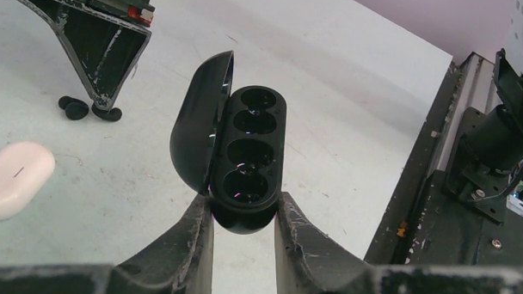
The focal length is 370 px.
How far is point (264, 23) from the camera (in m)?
0.538
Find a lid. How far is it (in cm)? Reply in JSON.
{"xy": [207, 94], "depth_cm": 12.6}
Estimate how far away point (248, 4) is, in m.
0.560
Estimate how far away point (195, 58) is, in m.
0.438
